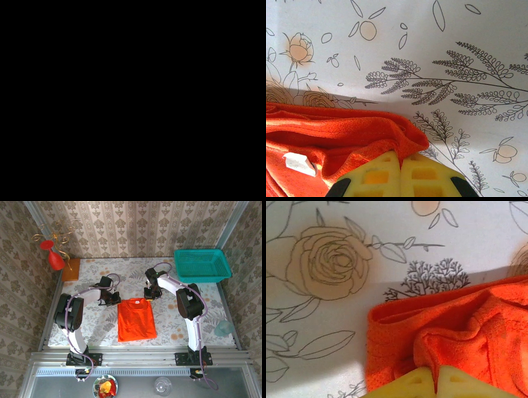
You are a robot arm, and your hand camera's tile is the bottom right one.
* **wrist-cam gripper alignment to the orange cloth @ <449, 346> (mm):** right: 5, up: 4
